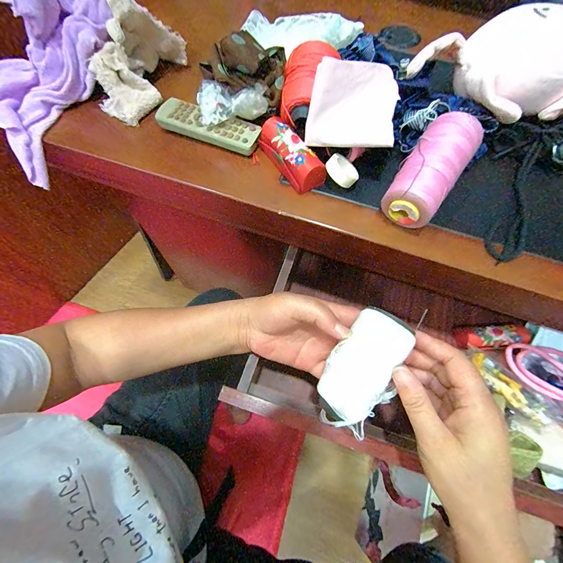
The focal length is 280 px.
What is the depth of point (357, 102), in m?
0.265
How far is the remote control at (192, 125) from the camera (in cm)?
32.2
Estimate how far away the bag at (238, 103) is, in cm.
31.0
